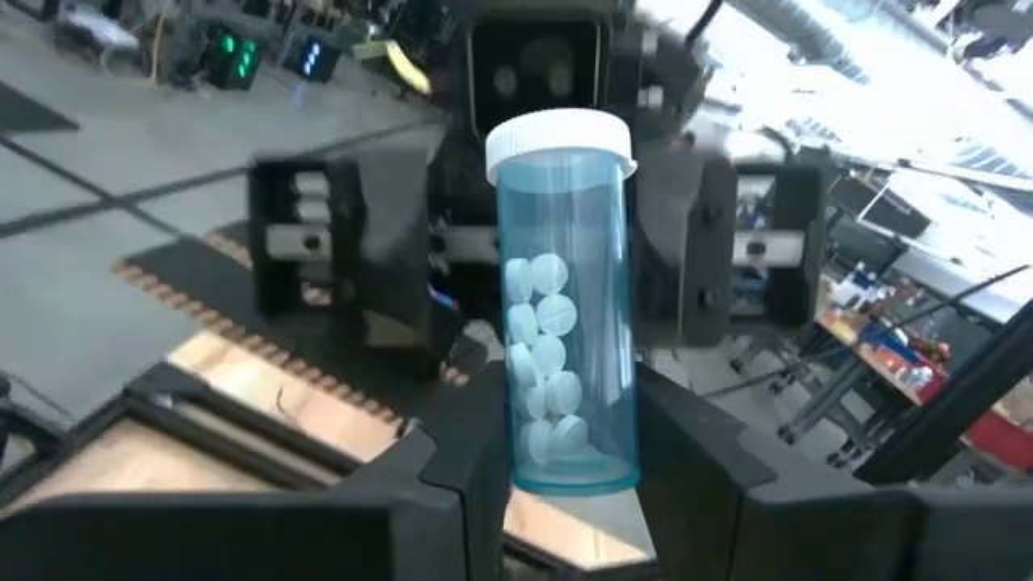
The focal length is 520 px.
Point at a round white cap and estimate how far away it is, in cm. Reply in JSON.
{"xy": [536, 131], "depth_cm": 8.9}
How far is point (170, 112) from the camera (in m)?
3.316
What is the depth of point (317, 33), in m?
5.226
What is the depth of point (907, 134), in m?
3.775
